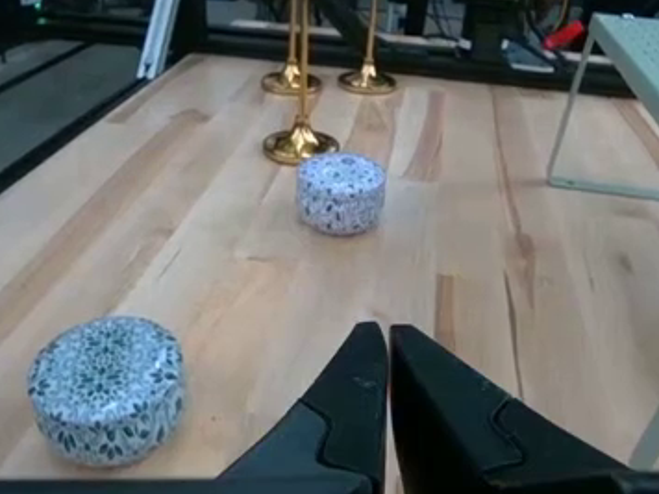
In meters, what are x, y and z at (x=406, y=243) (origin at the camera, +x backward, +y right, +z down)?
(-0.407, 0.052, -0.003)

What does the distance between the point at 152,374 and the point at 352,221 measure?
0.628 feet

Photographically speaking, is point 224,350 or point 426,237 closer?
point 224,350

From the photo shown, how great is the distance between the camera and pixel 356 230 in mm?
406

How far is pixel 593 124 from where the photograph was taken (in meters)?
0.60

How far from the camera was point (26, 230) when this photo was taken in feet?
1.30

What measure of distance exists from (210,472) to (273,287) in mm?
129

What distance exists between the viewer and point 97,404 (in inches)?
9.13

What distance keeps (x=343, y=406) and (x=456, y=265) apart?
0.33m

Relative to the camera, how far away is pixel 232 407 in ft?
0.93

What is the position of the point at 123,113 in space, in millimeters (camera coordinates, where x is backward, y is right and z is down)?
(-569, -195, -126)

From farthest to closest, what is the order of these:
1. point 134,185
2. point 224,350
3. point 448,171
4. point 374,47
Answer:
point 374,47 > point 448,171 > point 134,185 > point 224,350

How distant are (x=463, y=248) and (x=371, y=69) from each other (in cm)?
32.3

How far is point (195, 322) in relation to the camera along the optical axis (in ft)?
1.08

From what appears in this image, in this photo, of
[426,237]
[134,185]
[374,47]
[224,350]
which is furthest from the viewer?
[374,47]

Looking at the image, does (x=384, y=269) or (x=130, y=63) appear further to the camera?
(x=130, y=63)

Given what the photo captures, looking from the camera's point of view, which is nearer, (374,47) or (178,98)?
(178,98)

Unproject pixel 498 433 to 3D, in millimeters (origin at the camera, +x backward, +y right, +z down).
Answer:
(-66, 19, 21)

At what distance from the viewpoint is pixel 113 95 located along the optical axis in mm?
610

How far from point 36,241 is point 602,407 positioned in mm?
347

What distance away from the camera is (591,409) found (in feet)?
0.95

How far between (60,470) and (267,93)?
462mm

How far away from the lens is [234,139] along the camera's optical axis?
0.53 meters
